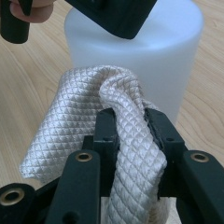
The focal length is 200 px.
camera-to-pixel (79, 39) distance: 0.110m
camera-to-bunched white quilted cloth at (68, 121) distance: 0.095m
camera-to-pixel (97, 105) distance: 0.101m
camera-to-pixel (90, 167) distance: 0.064m
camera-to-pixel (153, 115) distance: 0.094m
